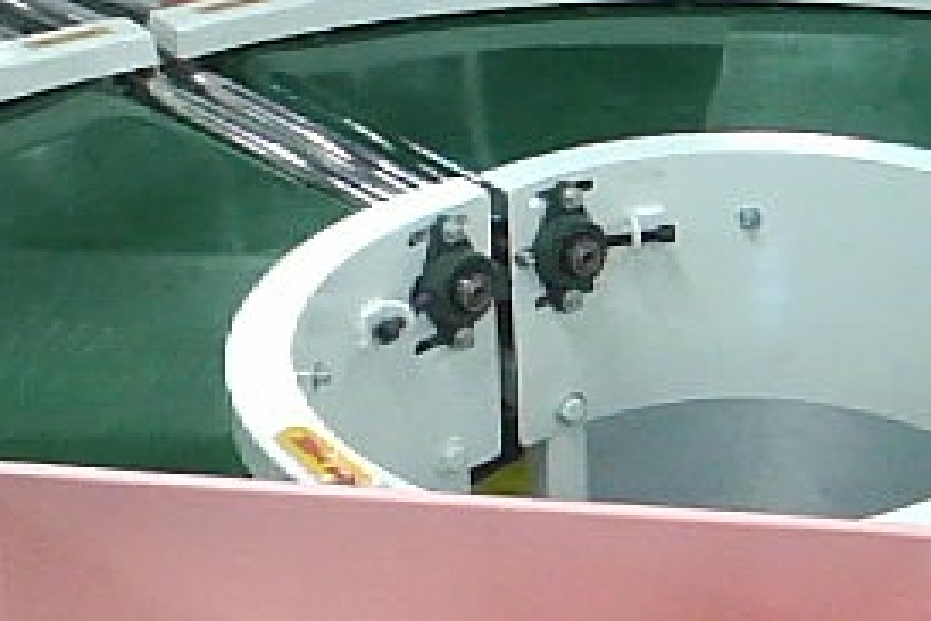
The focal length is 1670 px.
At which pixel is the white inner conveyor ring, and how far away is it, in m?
(769, 315), 1.403 m
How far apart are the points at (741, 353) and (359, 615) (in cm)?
93.2
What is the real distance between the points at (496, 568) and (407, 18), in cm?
133.3
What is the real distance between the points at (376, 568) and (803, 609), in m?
0.130
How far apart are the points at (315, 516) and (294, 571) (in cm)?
2.1
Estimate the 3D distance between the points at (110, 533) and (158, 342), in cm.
67.4
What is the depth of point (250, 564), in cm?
49.2
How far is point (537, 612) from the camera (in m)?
0.508
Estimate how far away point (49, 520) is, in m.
0.482
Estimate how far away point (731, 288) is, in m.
1.396
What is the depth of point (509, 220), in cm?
128.6
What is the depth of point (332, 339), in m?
1.143
